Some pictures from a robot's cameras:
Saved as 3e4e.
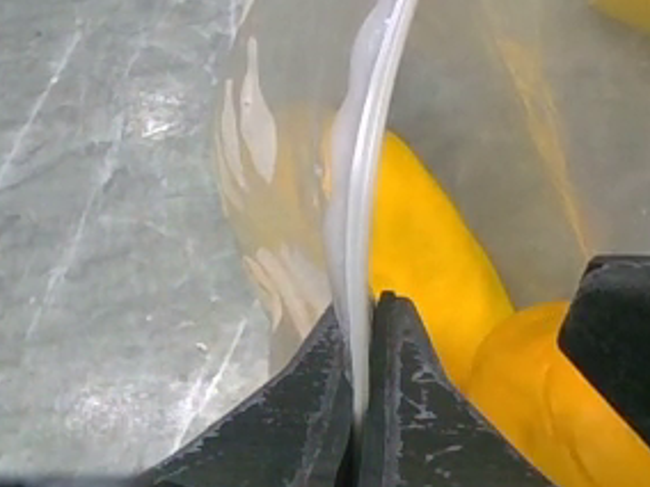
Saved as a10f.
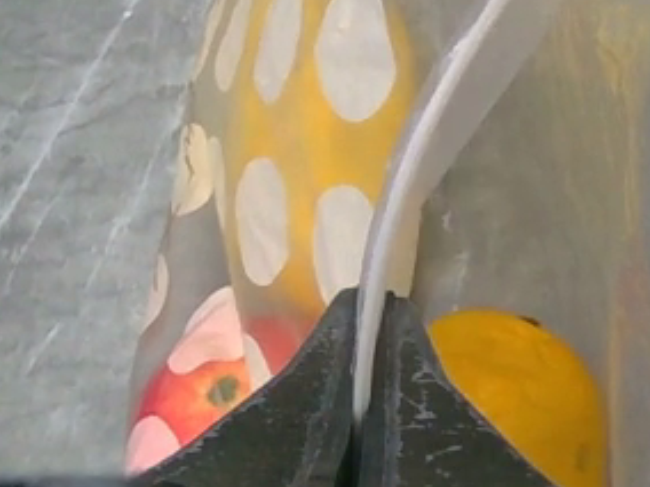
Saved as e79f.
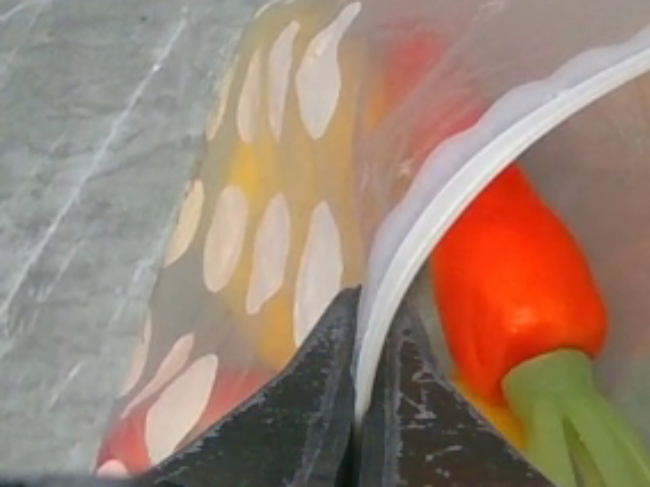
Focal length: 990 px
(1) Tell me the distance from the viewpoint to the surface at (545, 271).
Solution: I'd estimate 202 mm.
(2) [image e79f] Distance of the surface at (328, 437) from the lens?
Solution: That's 91 mm.
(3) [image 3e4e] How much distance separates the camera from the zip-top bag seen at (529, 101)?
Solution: Roughly 371 mm.
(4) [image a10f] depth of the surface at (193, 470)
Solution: 84 mm or so.
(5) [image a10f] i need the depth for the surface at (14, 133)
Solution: Estimated at 358 mm.
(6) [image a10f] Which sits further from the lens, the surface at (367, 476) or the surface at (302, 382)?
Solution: The surface at (302, 382).
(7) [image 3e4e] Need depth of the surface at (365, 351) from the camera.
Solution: Somewhere near 116 mm.
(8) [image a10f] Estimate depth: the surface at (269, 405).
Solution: Looks like 99 mm.
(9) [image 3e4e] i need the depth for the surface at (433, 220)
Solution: It's 303 mm away.
